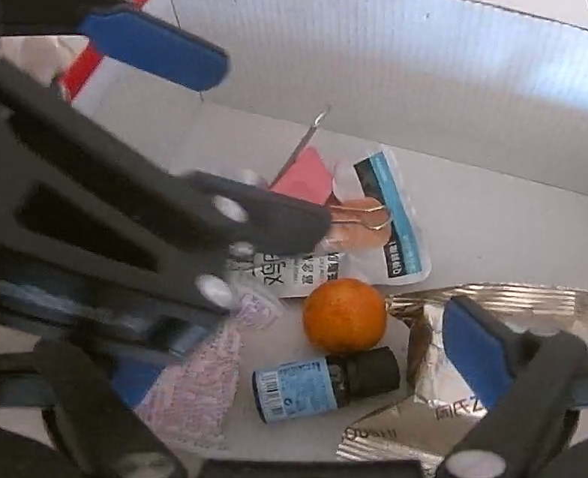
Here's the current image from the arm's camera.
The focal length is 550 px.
- Can you see whether the spot at pixel (499, 440) or the spot at pixel (141, 131) is farther from the camera?
= spot at pixel (141, 131)
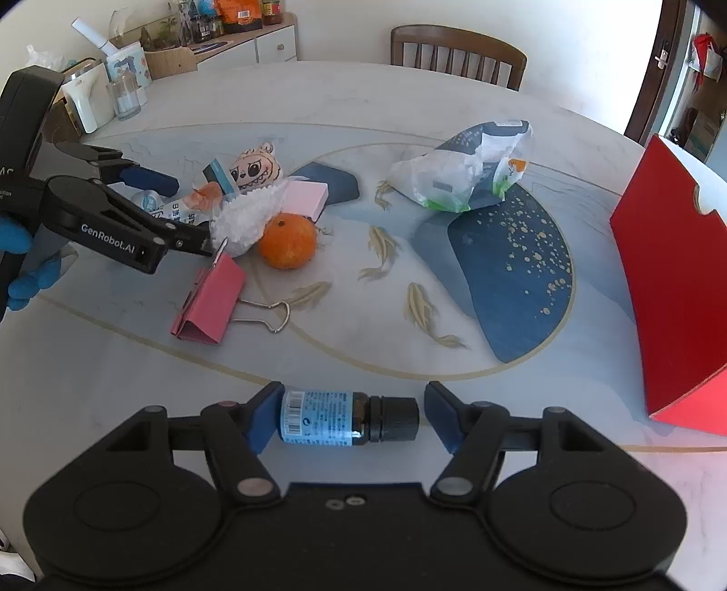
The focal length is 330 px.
- Can you see whether the spot at pixel (107, 416) or the spot at pixel (125, 172) is farther from the camera?
= spot at pixel (125, 172)
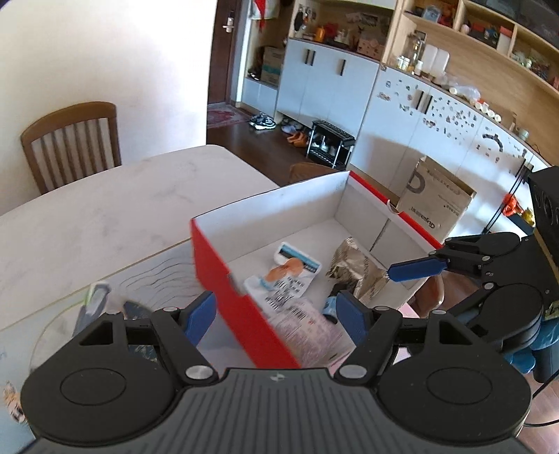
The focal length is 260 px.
- Can you see whether the spot at pixel (361, 327) or the spot at pixel (452, 128) is farther from the camera?
= spot at pixel (452, 128)
